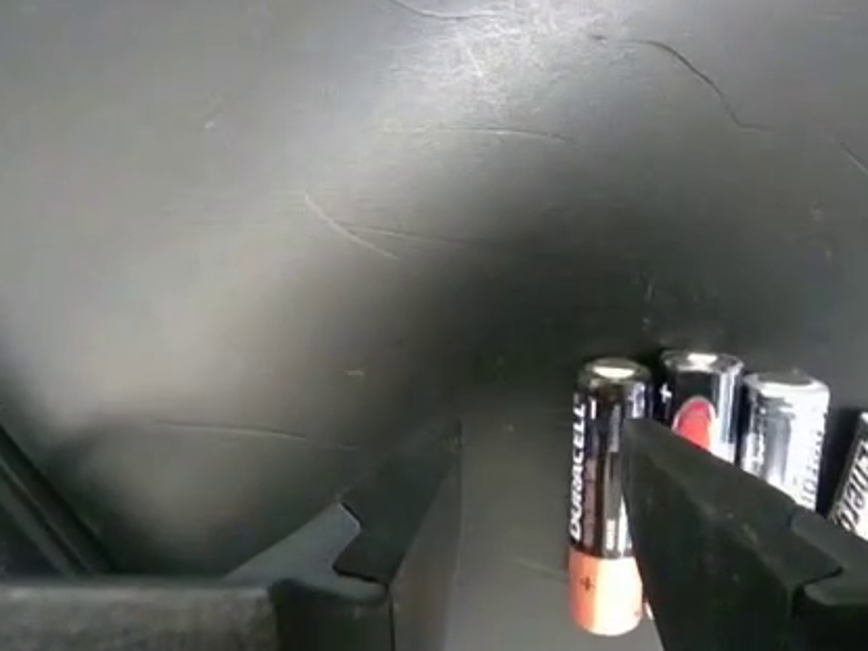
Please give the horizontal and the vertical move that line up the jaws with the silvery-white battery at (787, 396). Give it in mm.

right by 39 / up by 9

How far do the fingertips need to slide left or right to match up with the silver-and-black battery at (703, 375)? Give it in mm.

right by 26

